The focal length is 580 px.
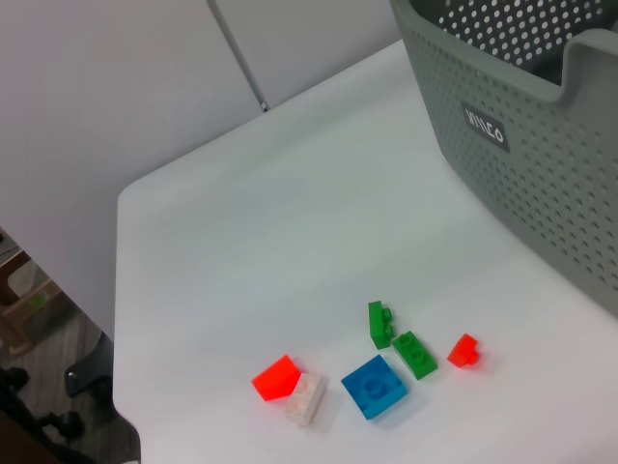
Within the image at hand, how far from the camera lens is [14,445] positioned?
1022mm

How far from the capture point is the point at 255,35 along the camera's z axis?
0.720 metres

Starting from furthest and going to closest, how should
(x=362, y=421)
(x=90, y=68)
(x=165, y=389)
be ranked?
(x=90, y=68)
(x=165, y=389)
(x=362, y=421)

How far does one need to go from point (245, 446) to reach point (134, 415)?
0.115m

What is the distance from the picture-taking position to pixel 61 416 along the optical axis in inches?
57.87

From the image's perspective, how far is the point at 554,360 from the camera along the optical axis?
0.349 meters

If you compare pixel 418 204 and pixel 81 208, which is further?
pixel 81 208

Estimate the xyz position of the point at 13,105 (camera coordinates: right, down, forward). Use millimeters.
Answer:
(-355, -153, 695)

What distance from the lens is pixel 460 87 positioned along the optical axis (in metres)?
0.374

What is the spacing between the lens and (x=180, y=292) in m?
0.557

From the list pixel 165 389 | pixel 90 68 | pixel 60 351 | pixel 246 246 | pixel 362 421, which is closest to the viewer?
pixel 362 421

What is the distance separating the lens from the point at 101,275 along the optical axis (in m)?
0.861

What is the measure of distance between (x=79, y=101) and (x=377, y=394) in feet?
1.765

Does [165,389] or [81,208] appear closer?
[165,389]

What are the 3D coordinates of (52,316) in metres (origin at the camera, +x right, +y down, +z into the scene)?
(-0.886, 0.274, 1.993)

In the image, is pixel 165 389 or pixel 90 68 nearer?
pixel 165 389

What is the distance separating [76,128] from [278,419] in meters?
0.497

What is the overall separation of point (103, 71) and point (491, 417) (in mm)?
584

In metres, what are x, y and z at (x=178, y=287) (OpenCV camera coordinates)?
(-0.132, 0.050, 0.564)

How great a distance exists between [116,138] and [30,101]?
0.342 feet

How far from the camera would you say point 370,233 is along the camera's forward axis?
50.4 cm

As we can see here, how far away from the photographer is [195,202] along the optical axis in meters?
0.674

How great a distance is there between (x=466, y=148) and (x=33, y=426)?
1069 millimetres
